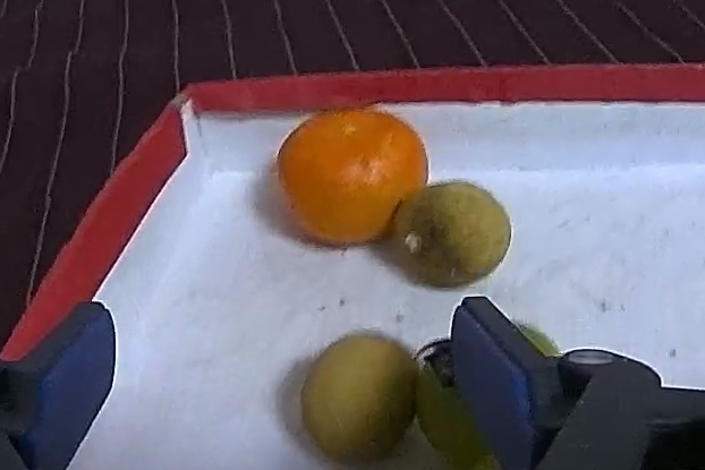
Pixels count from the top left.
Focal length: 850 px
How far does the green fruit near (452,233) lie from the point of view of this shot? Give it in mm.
218 mm
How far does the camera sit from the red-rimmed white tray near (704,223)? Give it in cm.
22.6 cm
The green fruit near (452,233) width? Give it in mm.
31 mm
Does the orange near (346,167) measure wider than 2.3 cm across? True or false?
true
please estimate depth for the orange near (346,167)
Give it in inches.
9.4 in
